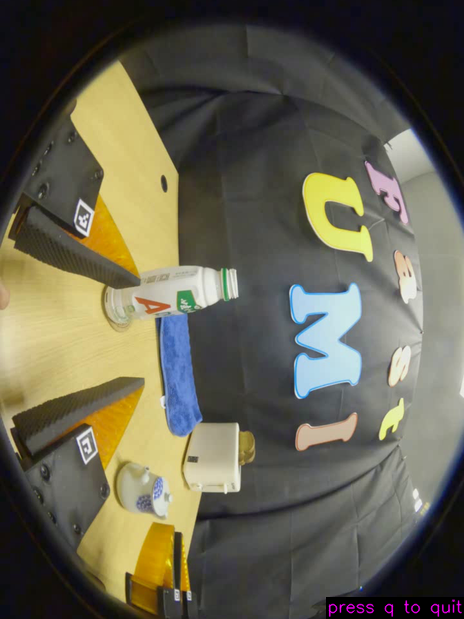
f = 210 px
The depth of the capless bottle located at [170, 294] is 24.4 centimeters.
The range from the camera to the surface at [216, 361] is 65.3 centimeters.
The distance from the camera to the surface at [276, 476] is 67.7 centimeters.
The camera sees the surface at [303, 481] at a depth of 68.5 centimeters.
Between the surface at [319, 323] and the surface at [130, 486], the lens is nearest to the surface at [130, 486].
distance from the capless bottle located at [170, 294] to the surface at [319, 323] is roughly 57.1 centimeters
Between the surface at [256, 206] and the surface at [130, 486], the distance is 77.7 centimeters.
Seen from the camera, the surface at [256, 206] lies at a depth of 62.3 centimeters.
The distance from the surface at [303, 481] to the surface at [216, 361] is 81.1 centimeters.
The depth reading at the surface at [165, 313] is 26.0 centimeters.
